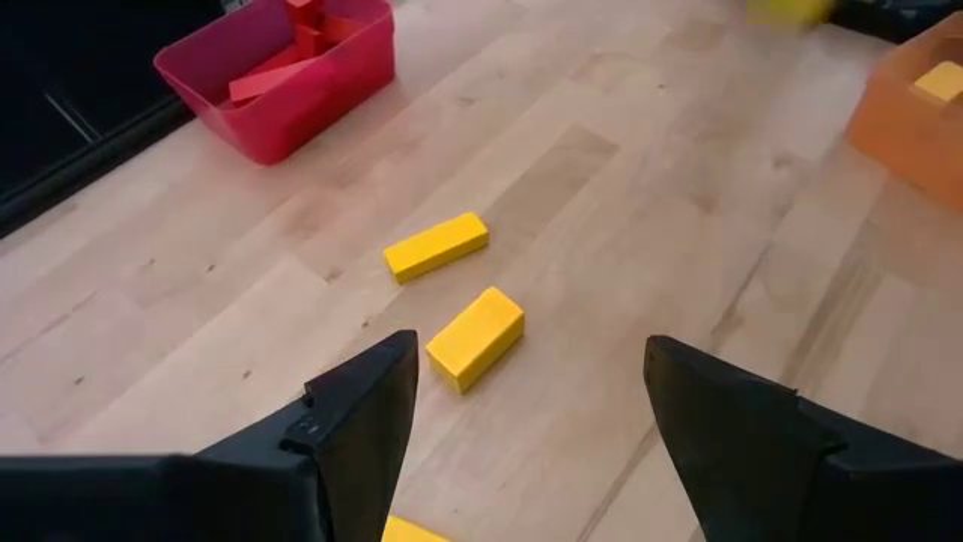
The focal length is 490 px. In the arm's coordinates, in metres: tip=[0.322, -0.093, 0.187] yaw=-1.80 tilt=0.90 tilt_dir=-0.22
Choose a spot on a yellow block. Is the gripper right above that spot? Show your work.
Yellow block: at (483, 331)
Going straight down, the gripper lands at: (509, 491)
Gap right in the picture ≈ -0.014 m
Gap up in the picture ≈ 0.088 m
Picture right, in the arm's axes = (cos(yaw), sin(yaw)) = (cos(-1.80), sin(-1.80)) = (-0.227, -0.974)
Picture up, in the arm's axes = (-sin(yaw), cos(yaw)) = (0.974, -0.227)
Move = gap right × picture right + gap up × picture up = -0.014 × (-0.227, -0.974) + 0.088 × (0.974, -0.227) = (0.089, -0.006) m
New position = tip + move = (0.322, -0.093) + (0.089, -0.006) = (0.411, -0.099) m
Length of the move = √(0.089² + (-0.006)²) = 0.089 m
Lined up (within 0.02 m)? 0.089 ≥ 0.02, so no
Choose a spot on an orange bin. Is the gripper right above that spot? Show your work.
Orange bin: at (905, 130)
Going straight down, the gripper lands at: (509, 491)
Gap right in the picture ≈ 0.304 m
Gap up in the picture ≈ 0.243 m
Picture right, in the arm's axes = (cos(yaw), sin(yaw)) = (cos(-1.80), sin(-1.80)) = (-0.227, -0.974)
Picture up, in the arm's axes = (-sin(yaw), cos(yaw)) = (0.974, -0.227)
Move = gap right × picture right + gap up × picture up = 0.304 × (-0.227, -0.974) + 0.243 × (0.974, -0.227) = (0.168, -0.351) m
New position = tip + move = (0.322, -0.093) + (0.168, -0.351) = (0.490, -0.444) m
Length of the move = √(0.168² + (-0.351)²) = 0.389 m
Lined up (within 0.02 m)? 0.389 ≥ 0.02, so no
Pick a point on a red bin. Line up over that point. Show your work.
Red bin: at (276, 122)
Going straight down, the gripper lands at: (509, 491)
Gap right in the picture ≈ -0.187 m
Gap up in the picture ≈ 0.280 m
Picture right, in the arm's axes = (cos(yaw), sin(yaw)) = (cos(-1.80), sin(-1.80)) = (-0.227, -0.974)
Picture up, in the arm's axes = (-sin(yaw), cos(yaw)) = (0.974, -0.227)
Move = gap right × picture right + gap up × picture up = -0.187 × (-0.227, -0.974) + 0.280 × (0.974, -0.227) = (0.315, 0.119) m
New position = tip + move = (0.322, -0.093) + (0.315, 0.119) = (0.637, 0.026) m
Length of the move = √(0.315² + 0.119²) = 0.337 m
Lined up to begin with (within 0.02 m)? 0.337 ≥ 0.02, so no
